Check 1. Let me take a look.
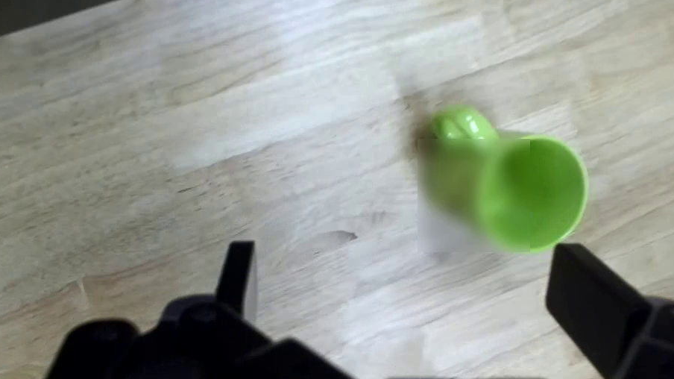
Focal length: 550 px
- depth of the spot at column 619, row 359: 13.3 centimetres
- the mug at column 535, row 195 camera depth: 45.6 centimetres
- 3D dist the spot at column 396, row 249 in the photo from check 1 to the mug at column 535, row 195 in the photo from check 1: 12.3 centimetres
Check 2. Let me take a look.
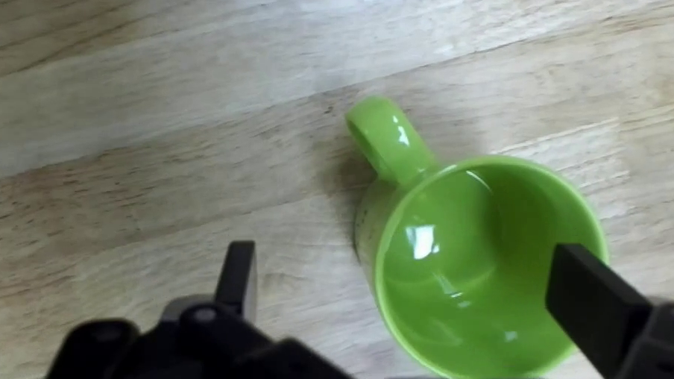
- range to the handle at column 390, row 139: 21.6 centimetres
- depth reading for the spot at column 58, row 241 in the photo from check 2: 28.7 centimetres
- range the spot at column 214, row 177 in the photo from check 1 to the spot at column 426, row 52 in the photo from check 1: 20.2 centimetres
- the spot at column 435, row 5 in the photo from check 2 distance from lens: 28.5 centimetres
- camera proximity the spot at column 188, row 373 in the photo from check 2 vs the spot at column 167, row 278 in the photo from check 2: the spot at column 188, row 373 in the photo from check 2
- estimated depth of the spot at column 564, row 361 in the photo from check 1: 54.8 centimetres
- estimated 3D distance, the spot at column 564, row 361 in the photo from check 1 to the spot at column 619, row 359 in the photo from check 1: 46.2 centimetres
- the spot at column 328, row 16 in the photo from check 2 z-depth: 28.2 centimetres
